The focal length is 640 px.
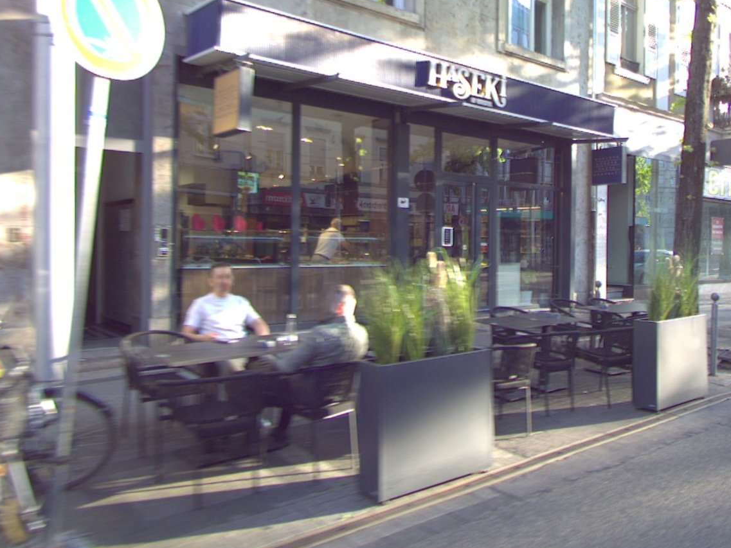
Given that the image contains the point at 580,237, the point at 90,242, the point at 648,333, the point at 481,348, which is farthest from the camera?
the point at 580,237

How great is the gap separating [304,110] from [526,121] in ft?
12.9

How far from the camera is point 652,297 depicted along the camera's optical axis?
233 inches

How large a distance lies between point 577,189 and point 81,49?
38.1 feet

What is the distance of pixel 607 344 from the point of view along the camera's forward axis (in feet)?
20.3

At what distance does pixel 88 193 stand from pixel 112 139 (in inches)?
138

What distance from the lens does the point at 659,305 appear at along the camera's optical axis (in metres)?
5.96

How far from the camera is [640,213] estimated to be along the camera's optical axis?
16335 mm

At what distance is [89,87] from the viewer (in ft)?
25.2

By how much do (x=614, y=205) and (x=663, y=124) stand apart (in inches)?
97.9

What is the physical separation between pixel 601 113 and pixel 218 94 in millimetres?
7650

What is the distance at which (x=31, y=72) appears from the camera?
7.25 metres

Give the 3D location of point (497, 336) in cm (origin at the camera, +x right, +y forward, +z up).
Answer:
(151, 722, -68)

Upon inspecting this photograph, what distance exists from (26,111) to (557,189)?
998 centimetres

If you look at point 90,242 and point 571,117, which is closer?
point 90,242

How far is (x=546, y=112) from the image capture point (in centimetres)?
1099

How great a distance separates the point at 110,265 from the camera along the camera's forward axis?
9.80 m

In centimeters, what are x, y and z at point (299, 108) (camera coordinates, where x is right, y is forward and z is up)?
(-97, 947, 237)

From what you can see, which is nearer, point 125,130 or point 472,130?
point 125,130

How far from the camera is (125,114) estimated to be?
7.91 meters

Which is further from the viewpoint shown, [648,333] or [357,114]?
[357,114]

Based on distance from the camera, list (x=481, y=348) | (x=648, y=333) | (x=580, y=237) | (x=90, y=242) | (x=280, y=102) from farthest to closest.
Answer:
(x=580, y=237) → (x=90, y=242) → (x=280, y=102) → (x=481, y=348) → (x=648, y=333)

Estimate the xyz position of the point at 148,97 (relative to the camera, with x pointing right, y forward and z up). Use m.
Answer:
(-2.70, 8.02, 2.12)
